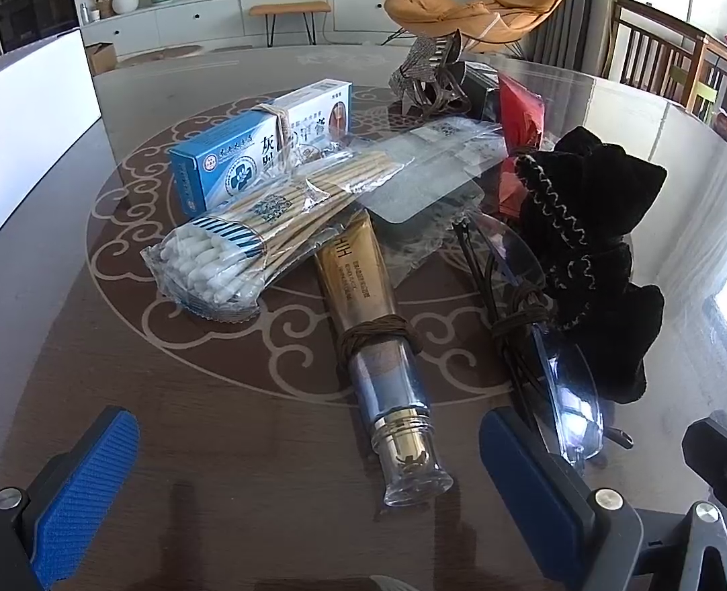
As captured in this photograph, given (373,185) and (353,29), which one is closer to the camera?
(373,185)

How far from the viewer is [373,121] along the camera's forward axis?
0.321 metres

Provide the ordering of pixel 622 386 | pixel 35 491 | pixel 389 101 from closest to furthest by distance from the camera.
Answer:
1. pixel 35 491
2. pixel 622 386
3. pixel 389 101

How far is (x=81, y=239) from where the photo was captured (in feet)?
0.670

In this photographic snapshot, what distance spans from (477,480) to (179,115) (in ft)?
1.206

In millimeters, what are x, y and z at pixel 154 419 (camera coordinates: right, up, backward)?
(-77, -47, -136)

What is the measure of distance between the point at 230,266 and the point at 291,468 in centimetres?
8.0

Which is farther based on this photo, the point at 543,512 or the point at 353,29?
the point at 353,29

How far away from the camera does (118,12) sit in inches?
78.29

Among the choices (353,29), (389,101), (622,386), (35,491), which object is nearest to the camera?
(35,491)

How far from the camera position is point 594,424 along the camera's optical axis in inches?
5.08

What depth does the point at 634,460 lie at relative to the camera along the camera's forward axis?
0.444ft

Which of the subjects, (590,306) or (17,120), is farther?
(17,120)

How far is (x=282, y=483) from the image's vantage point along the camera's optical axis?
126 mm

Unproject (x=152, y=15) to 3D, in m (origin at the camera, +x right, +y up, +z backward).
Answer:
(-1.324, 1.888, -2.039)

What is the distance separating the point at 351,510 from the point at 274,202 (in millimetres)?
132

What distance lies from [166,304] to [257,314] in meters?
0.045

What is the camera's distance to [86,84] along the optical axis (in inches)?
10.96

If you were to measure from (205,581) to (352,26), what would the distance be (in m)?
2.814

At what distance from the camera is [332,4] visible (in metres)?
2.139

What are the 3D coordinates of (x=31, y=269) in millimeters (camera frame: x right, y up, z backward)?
(-189, 15, -183)

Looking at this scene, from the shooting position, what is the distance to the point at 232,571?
10.3 cm

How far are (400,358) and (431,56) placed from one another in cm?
24.3
